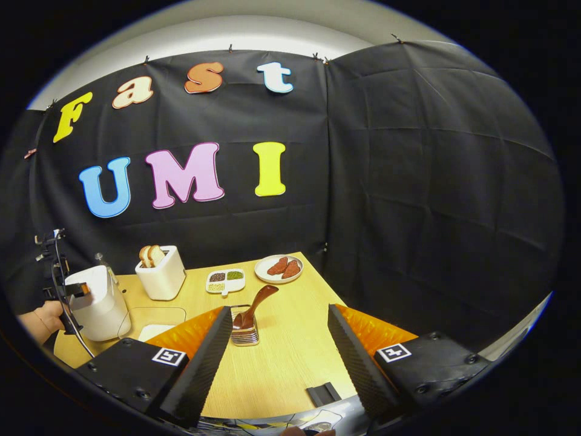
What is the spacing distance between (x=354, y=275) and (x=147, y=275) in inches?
37.44

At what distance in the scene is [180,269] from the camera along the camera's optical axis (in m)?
0.67

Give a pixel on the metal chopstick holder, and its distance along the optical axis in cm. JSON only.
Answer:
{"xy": [245, 334], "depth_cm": 36.1}

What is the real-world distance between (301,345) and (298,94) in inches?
49.37

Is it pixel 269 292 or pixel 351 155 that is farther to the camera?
pixel 351 155

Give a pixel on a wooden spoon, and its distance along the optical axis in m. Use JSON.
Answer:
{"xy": [254, 306], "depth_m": 0.402}

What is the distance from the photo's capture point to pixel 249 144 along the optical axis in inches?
33.82

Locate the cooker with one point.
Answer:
(95,306)

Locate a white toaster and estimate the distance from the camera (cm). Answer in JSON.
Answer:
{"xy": [161, 272], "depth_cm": 53.0}

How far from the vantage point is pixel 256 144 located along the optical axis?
87.0 centimetres

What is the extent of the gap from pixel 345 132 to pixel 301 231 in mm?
649

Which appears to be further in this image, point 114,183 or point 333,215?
point 333,215

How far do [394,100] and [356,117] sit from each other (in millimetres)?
244

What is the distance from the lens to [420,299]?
0.61 meters

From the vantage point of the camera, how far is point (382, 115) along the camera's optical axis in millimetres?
686

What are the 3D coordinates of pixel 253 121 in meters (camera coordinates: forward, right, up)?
(0.837, -0.175, 0.541)

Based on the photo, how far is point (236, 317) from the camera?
423mm

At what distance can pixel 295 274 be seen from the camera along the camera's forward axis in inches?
27.17

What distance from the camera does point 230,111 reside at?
783mm

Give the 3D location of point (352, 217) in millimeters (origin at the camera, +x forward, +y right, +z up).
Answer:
(948, 313, 6)
